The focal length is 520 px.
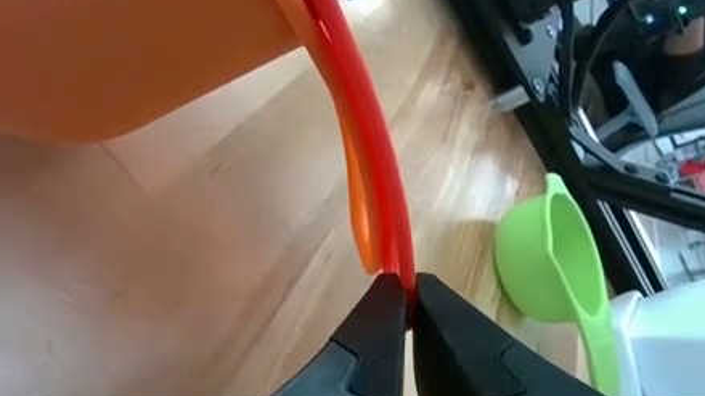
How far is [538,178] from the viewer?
34.0cm

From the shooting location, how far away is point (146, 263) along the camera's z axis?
115 millimetres

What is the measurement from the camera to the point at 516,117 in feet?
1.128

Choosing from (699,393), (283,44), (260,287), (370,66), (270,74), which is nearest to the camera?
(283,44)

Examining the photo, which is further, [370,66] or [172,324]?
[370,66]

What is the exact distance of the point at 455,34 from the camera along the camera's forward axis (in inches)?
12.06

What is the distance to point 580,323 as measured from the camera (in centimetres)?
23.2

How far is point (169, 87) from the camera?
94mm

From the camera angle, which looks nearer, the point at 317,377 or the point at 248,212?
the point at 317,377

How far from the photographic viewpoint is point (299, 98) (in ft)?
0.574

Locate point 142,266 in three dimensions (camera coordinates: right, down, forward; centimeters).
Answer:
(-4.6, 1.5, 11.4)

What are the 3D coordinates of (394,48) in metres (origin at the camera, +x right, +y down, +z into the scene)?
(0.019, -0.068, 0.240)

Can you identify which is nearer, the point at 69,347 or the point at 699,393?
the point at 69,347

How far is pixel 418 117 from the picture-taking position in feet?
0.776

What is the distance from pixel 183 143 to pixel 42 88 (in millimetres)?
45

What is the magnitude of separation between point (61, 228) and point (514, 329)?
7.97 inches

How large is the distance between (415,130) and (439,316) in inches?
6.12

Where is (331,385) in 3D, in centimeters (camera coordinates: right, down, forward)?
(-0.2, 2.2, 6.1)

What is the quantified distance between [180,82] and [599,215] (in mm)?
357

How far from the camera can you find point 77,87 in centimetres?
9.1

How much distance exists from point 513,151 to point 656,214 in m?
0.129

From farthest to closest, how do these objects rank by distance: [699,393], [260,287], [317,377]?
1. [699,393]
2. [260,287]
3. [317,377]

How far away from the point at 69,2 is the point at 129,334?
0.064m
